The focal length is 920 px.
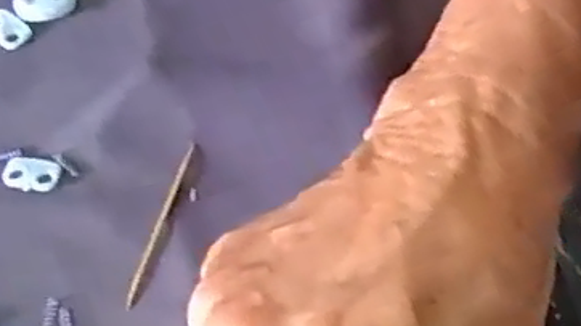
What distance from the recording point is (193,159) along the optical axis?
1.022 feet

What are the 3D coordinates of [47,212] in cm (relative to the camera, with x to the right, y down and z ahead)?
(-8.0, 1.6, 30.3)

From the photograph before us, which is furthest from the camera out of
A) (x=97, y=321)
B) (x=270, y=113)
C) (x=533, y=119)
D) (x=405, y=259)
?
(x=270, y=113)

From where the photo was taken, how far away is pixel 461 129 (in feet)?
0.657

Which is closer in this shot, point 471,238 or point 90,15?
point 471,238

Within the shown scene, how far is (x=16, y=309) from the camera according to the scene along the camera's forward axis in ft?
0.935

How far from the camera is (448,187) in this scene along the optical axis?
0.632 feet

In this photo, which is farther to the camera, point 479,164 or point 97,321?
point 97,321

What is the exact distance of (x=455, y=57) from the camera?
0.734ft

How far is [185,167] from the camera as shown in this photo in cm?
30.9

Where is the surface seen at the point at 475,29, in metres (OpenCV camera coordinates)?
(0.046, -0.033, 0.227)

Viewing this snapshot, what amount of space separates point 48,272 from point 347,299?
0.460 ft

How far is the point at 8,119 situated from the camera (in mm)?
317

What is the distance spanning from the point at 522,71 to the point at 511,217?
3.7cm

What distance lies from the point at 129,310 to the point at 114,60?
9.1 cm

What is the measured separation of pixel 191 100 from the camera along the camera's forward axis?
318 millimetres

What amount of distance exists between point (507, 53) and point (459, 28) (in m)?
0.023

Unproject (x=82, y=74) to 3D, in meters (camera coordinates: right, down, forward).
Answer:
(-0.072, -0.031, 0.322)

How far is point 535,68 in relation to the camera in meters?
0.211

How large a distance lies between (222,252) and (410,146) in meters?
0.051

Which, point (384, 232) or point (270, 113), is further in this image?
point (270, 113)

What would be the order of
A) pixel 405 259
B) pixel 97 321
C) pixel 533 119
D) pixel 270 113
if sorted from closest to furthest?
pixel 405 259 < pixel 533 119 < pixel 97 321 < pixel 270 113
